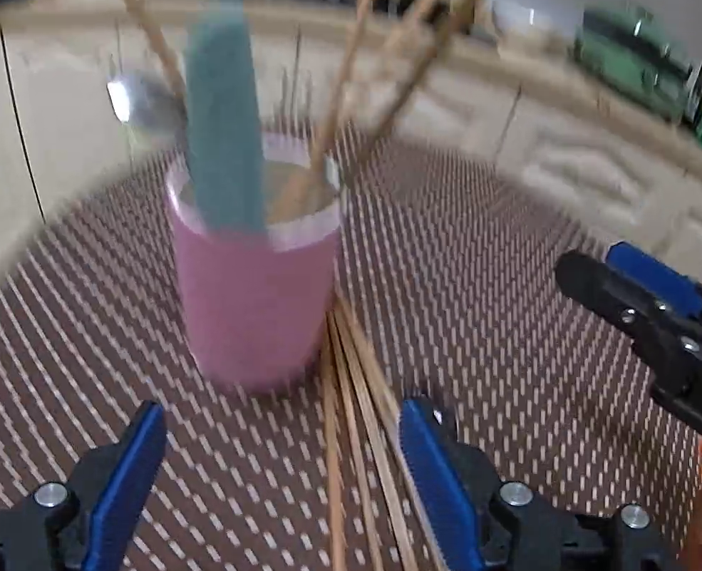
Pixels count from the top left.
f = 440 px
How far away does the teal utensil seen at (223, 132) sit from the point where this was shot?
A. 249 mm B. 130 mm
B. 130 mm
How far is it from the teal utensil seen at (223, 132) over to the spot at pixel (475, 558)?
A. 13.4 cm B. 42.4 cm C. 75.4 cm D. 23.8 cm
A. 13.4 cm
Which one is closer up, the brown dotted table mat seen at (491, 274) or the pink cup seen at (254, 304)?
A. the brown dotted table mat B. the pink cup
B. the pink cup
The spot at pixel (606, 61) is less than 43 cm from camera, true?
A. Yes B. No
B. No
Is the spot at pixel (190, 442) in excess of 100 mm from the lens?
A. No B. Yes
B. Yes
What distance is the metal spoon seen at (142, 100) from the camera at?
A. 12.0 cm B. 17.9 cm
B. 17.9 cm
